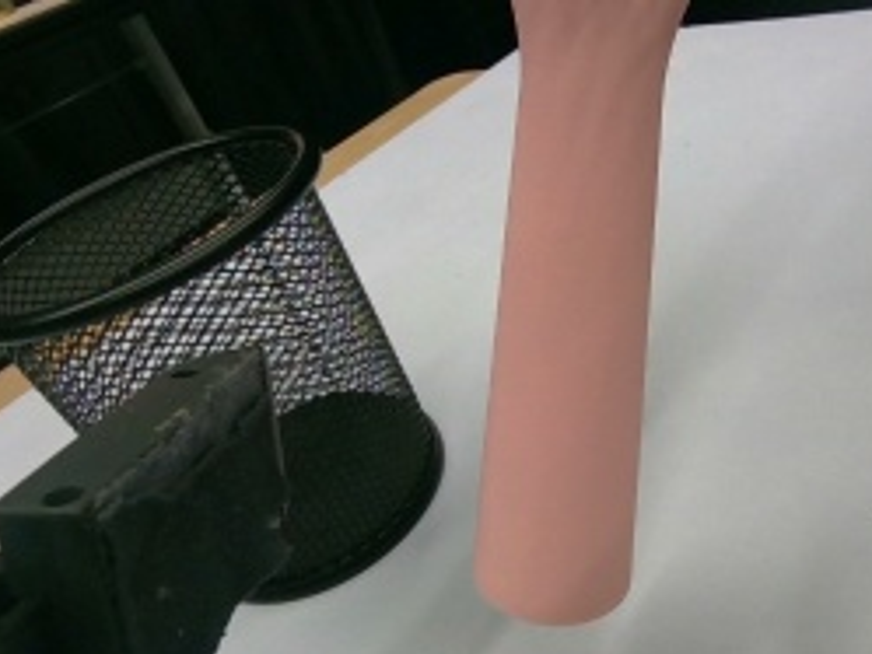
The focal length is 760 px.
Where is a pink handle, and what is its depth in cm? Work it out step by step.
Pixel: (562, 463)
Edges: (501, 304), (644, 314)
Span in pixels = √((644 − 501)² + (314 − 304)²) = 143 px
Actual span ≈ 2.3 cm
Distance from the camera = focal length × actual span ÷ span in pixels = 760 × 2.3 ÷ 143 = 12.2 cm
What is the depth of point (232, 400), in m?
0.090
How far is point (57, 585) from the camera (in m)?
0.066
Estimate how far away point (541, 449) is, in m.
0.122
